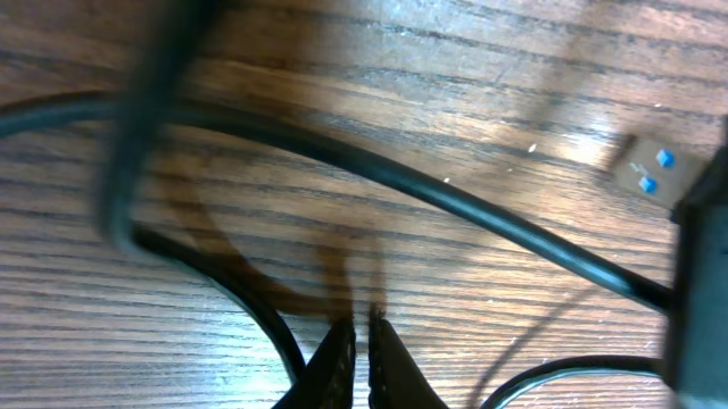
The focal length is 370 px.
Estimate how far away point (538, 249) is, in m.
0.092
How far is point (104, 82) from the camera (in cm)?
5.6
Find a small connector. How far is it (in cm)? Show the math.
Position in the image: (655, 170)
Opposite edges: (644, 198), (669, 146)
Size in the image = √((669 − 644)² + (198 − 146)²) = 58 px
Real size ≈ 1.4 cm
Distance from the camera = focal length × real size ÷ size in the image = 370 × 1.4 ÷ 58 = 8.9 cm
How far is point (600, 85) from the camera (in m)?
0.074
